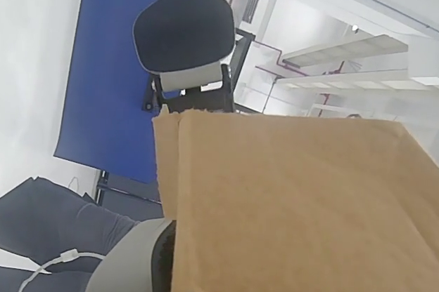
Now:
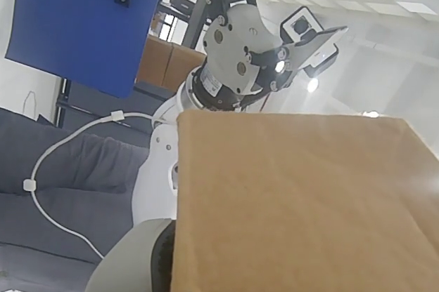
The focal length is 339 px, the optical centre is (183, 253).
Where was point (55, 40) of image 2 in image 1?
[93, 139]
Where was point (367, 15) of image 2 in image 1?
[384, 91]
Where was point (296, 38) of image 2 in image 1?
hidden
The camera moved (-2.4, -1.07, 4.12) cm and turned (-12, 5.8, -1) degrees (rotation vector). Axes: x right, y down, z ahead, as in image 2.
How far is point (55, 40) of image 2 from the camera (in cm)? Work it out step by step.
Same point in image 1: (93, 139)
Lens distortion: too large to triangulate
Depth by eye ≈ 50.1 cm
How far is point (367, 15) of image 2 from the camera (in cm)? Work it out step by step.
Same point in image 1: (384, 91)
Lens distortion: too large to triangulate
Depth by eye ≈ 608.7 cm
